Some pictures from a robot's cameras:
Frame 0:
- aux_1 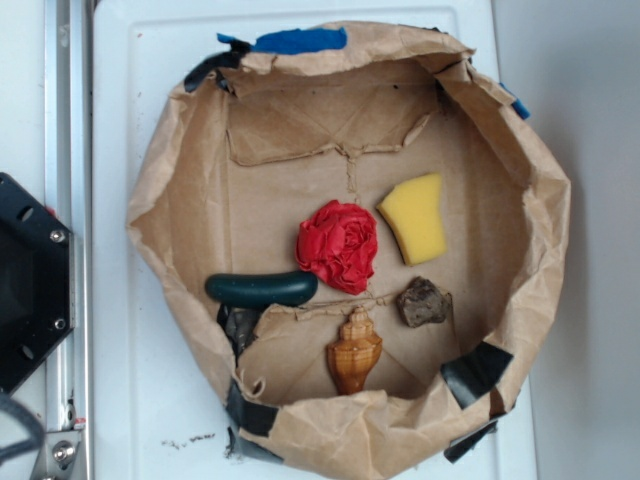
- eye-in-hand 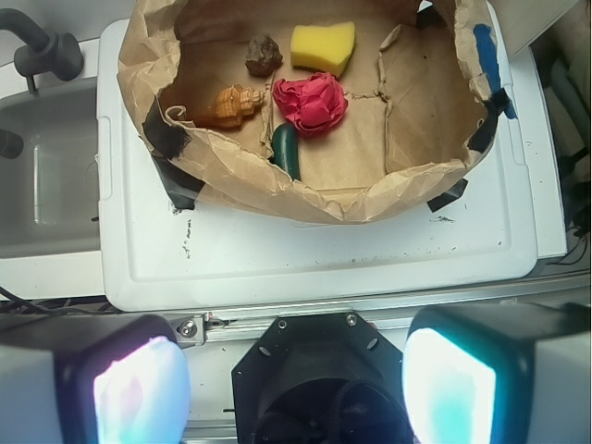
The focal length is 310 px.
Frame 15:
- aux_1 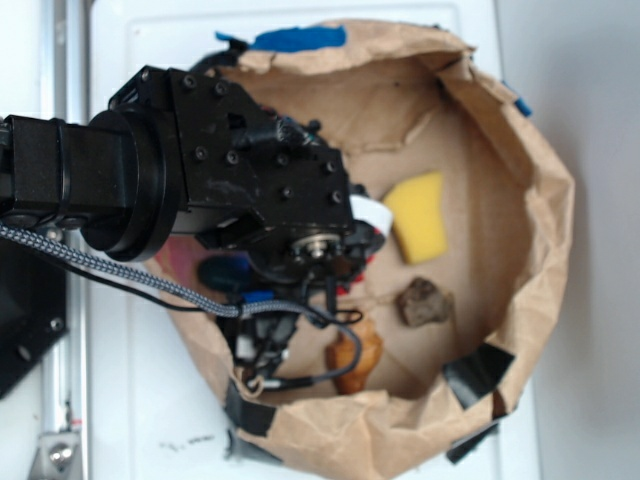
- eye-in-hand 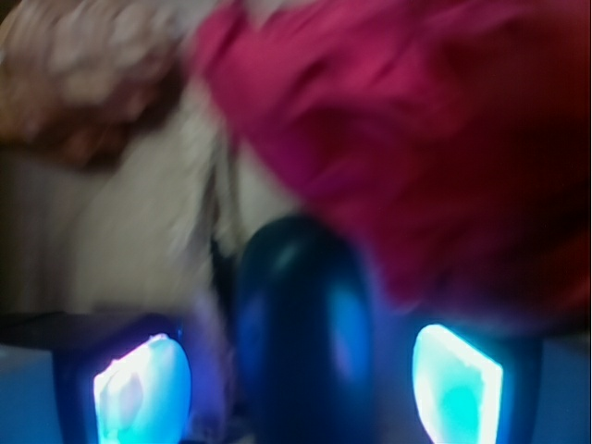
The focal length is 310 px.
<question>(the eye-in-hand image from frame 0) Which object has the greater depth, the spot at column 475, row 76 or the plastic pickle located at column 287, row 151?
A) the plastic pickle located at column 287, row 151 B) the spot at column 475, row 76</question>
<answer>A) the plastic pickle located at column 287, row 151</answer>
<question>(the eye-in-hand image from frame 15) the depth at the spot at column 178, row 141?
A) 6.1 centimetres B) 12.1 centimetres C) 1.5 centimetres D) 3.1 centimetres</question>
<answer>A) 6.1 centimetres</answer>
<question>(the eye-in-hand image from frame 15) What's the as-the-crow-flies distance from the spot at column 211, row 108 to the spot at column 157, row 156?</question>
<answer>1.5 centimetres.</answer>
